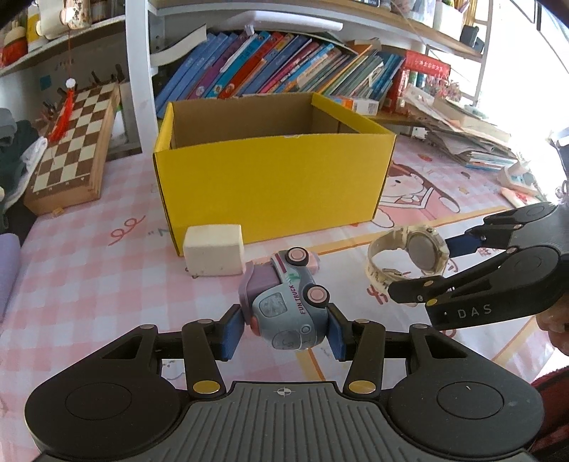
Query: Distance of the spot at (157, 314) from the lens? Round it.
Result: Measured from the camera, the spot at (157, 314) is 21 centimeters away.
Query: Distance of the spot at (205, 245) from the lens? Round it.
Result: Measured from the camera, the spot at (205, 245) is 22 centimeters away.
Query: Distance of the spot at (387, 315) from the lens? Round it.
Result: Measured from the camera, the spot at (387, 315) is 22 centimeters away.
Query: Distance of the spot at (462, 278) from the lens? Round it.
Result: Measured from the camera, the spot at (462, 278) is 13 centimeters away.
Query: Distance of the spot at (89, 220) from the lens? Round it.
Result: Measured from the camera, the spot at (89, 220) is 30 centimeters away.
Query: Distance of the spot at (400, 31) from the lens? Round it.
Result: Measured from the camera, the spot at (400, 31) is 52 centimeters away.
